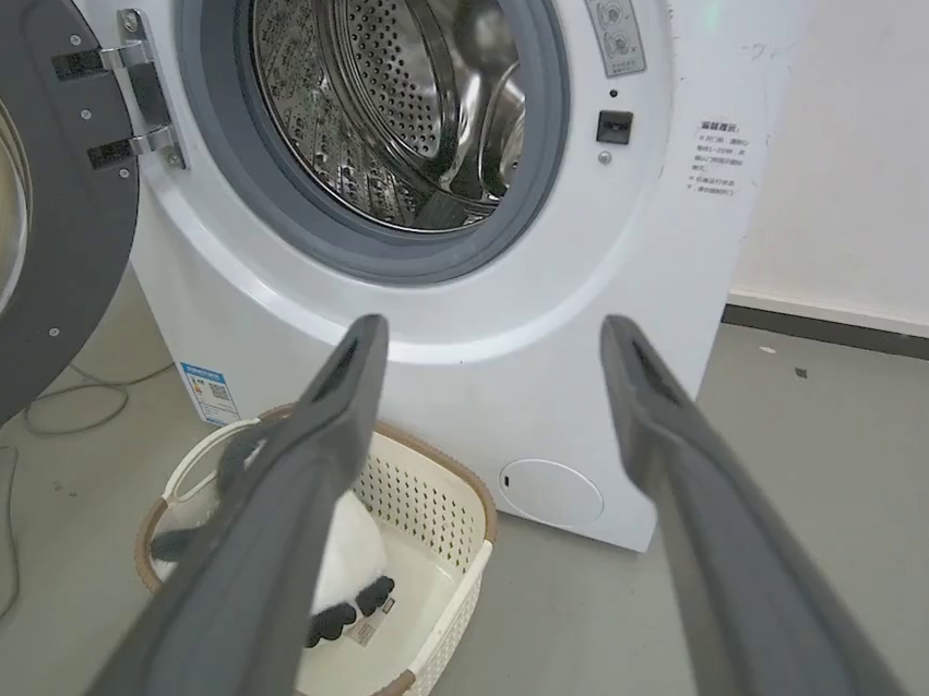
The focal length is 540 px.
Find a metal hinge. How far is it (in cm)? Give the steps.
Position in the image: (129, 58)
Endpoints: (117, 15), (154, 152)
Size in pixels = sqrt((154 - 117)^2 + (152 - 15)^2) = 142 px
Actual size ≈ 11.8 cm
Depth = focal length * actual size / size in pixels = 540 * 11.8 / 142 = 44.9 cm
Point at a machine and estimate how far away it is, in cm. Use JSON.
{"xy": [425, 112], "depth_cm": 81.6}
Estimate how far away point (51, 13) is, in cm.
39.3
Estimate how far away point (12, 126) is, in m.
0.393
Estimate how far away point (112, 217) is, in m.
0.475
